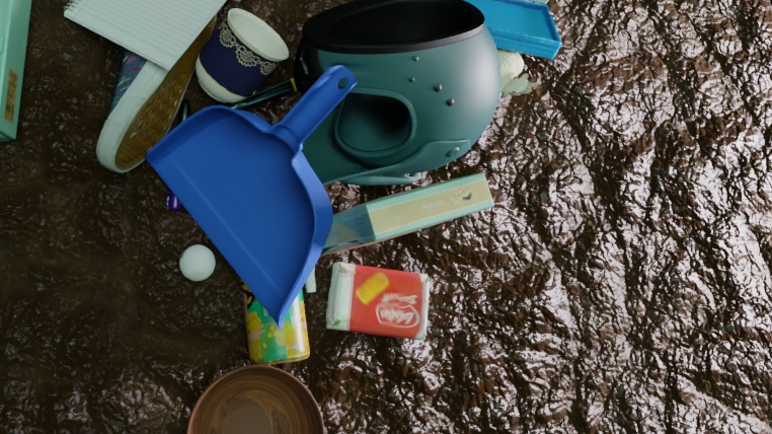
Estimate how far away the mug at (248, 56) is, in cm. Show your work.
Edge pixels: (265, 22), (212, 98)
Real span across the line of sight ≈ 10.9 cm
Apparent span = √((265 − 212)² + (98 − 22)²) = 93 px
Focal length ≈ 930 px
Depth = focal length × real span ÷ apparent span = 930 × 10.9 ÷ 93 = 109.0 cm
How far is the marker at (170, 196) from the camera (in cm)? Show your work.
Edge pixels: (183, 99), (173, 212)
Real span across the line of sight ≈ 13.2 cm
Apparent span = √((183 − 173)² + (212 − 99)²) = 113 px
Depth = focal length × real span ÷ apparent span = 930 × 13.2 ÷ 113 = 108.6 cm
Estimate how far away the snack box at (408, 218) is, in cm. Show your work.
Edge pixels: (328, 234), (489, 190)
Real span across the line of sight ≈ 18.3 cm
Apparent span = √((489 − 328)² + (234 − 190)²) = 167 px
Depth = focal length × real span ÷ apparent span = 930 × 18.3 ÷ 167 = 101.9 cm
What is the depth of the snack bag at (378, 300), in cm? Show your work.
Edge pixels: (328, 294), (428, 307)
Real span across the line of sight ≈ 11.7 cm
Apparent span = √((428 − 328)² + (307 − 294)²) = 101 px
Depth = focal length × real span ÷ apparent span = 930 × 11.7 ÷ 101 = 107.7 cm
